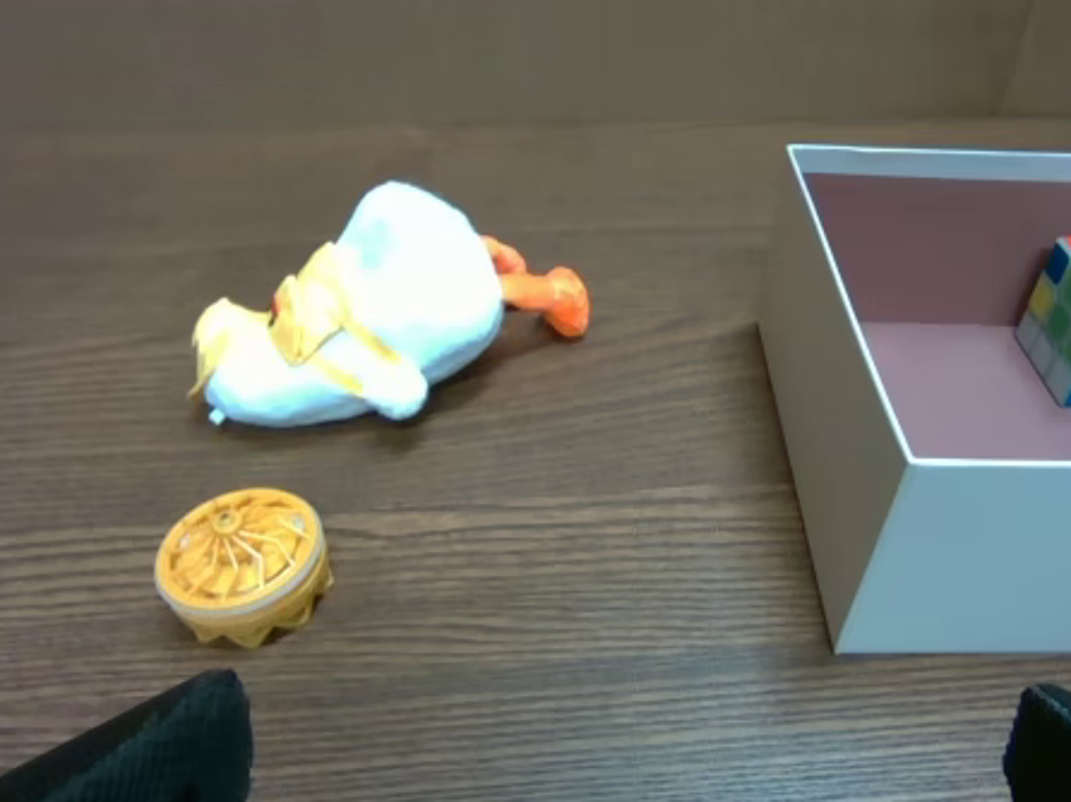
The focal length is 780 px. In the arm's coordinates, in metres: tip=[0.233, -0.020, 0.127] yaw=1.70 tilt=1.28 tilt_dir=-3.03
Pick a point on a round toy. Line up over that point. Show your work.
Round toy: pixel (243, 572)
Where the gripper would land: below the image
Offset right in the image ≈ -0.118 m
Offset up in the image ≈ 0.103 m
Image right, in the arm's axes = (cos(yaw), sin(yaw)) = (cos(1.70), sin(1.70)) = (-0.129, 0.992)
Image up, in the arm's axes = (-sin(yaw), cos(yaw)) = (-0.992, -0.129)
Move = offset right * image right + offset up * image up = -0.118 * (-0.129, 0.992) + 0.103 * (-0.992, -0.129) = (-0.087, -0.130) m
New position = tip + move = (0.233, -0.020) + (-0.087, -0.130) = (0.146, -0.150) m
Distance to move = sqrt((-0.087)^2 + (-0.130)^2) = 0.156 m
Lined up already (within 0.02 m)? 0.156 >= 0.02, so no
